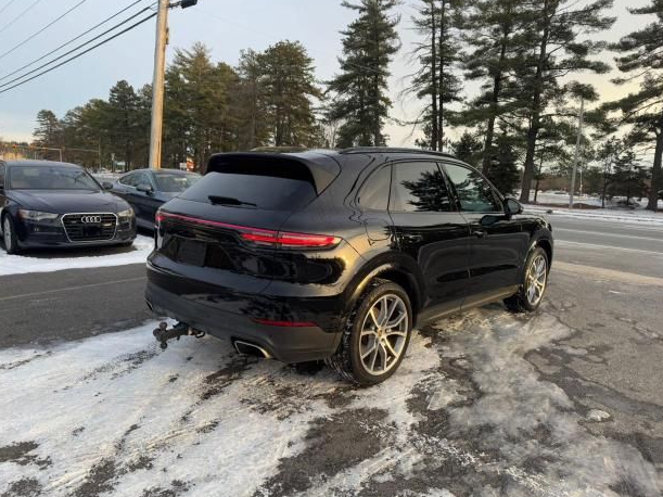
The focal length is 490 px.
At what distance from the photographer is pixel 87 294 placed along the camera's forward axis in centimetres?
544

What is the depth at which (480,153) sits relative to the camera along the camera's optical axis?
4106 centimetres

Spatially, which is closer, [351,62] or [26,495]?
[26,495]

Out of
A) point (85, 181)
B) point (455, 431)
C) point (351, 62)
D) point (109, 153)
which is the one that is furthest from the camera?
point (109, 153)

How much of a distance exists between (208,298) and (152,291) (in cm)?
70

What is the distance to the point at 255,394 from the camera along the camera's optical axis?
3.23 meters

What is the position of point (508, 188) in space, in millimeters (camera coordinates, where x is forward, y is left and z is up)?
(44986, -16248, 5533)

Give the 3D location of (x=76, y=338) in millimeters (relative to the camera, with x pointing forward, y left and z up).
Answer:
(4102, 2161, -759)

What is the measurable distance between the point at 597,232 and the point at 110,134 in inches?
2879

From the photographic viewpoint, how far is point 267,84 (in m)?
48.6

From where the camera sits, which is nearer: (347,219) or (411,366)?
(347,219)

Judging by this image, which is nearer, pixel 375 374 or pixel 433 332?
pixel 375 374

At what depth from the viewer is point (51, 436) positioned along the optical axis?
264cm

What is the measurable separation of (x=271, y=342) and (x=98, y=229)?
588cm

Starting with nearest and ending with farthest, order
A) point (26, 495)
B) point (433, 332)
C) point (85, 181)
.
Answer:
point (26, 495) < point (433, 332) < point (85, 181)

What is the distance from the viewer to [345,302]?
3.04m

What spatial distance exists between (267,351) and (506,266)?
281 cm

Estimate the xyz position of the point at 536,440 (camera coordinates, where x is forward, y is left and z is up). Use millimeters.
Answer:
(2831, -1185, -1107)

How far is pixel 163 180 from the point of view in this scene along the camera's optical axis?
35.0ft

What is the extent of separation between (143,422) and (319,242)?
1.47 metres

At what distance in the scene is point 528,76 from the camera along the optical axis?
120 ft

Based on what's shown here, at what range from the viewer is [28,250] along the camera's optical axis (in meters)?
7.66

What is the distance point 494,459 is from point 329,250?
4.81ft
